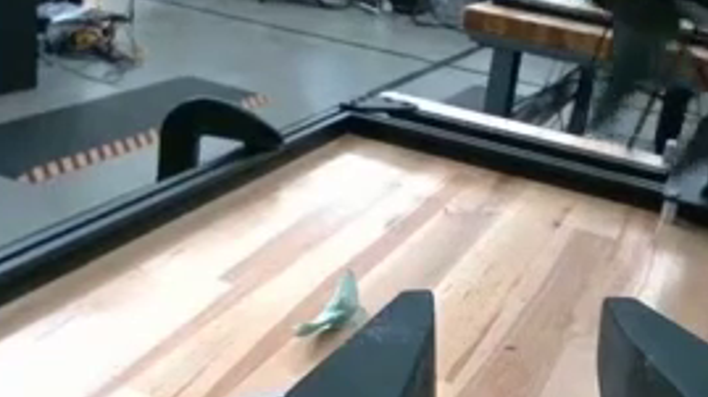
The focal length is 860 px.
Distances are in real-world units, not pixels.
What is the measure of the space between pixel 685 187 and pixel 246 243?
387 mm

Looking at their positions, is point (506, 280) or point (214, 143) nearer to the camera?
point (506, 280)

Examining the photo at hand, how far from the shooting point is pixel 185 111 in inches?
29.05

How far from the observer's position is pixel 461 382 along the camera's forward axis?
1.475 feet

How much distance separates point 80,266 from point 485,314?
0.813ft

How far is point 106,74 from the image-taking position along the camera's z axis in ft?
12.544

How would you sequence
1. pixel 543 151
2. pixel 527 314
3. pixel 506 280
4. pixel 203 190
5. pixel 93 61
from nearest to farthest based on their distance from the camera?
pixel 527 314 < pixel 506 280 < pixel 203 190 < pixel 543 151 < pixel 93 61

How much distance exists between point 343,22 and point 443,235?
411.2 cm

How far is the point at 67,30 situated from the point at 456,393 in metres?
3.705

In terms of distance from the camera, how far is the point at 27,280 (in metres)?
0.505

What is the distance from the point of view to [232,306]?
1.662 ft

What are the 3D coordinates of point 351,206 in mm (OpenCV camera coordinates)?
(0, 6, 674)

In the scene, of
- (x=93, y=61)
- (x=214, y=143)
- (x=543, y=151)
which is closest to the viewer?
(x=214, y=143)

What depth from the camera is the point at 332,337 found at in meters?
0.483

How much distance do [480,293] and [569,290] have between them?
0.214 feet

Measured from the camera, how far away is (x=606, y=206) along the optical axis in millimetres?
732

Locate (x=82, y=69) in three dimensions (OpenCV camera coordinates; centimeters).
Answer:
(-115.6, -55.8, 383.4)

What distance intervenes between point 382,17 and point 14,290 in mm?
4385

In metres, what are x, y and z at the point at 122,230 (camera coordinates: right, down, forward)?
(-0.148, 0.020, 0.573)

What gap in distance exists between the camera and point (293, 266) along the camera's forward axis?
1.846 ft

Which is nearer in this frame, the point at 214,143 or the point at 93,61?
the point at 214,143

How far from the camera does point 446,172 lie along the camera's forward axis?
0.775 metres
